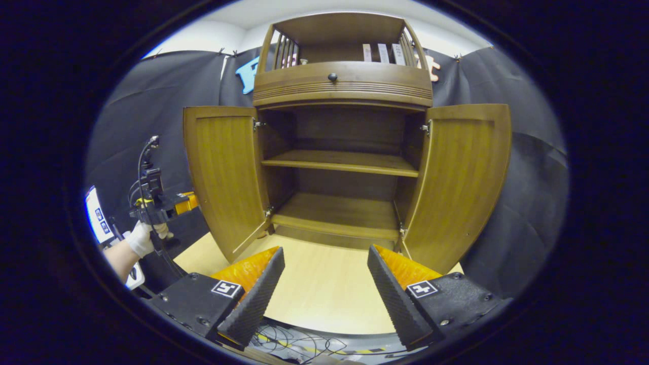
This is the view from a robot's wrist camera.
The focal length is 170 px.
- Pick the nearer of point <416, 120> and the brown wooden shoe cabinet seen at <342, 85>. Reply in plain English.
- The brown wooden shoe cabinet seen at <342, 85> is closer to the camera.
- So how far away from us is point <266, 243> in this picture? [inches] Round it. Reply in plain English.
- 24 in or so.
- Which one's further back, point <323, 105> or point <429, 145>? Reply in plain English.
- It would be point <323, 105>.
- depth from camera for point <205, 146>
[inches] Round it. Reply in plain English.
- About 12 in.
- Point <305, 144> is how far from the camera? [inches] Round it. Reply in plain English.
- Close to 29 in.
- Say the depth of point <204, 117>. [inches] Round it. Reply in plain English.
- Looks like 10 in.
- Point <305, 144> to the brown wooden shoe cabinet seen at <342, 85>, how far? [inches] Round it. Reply in plain English.
- 16 in
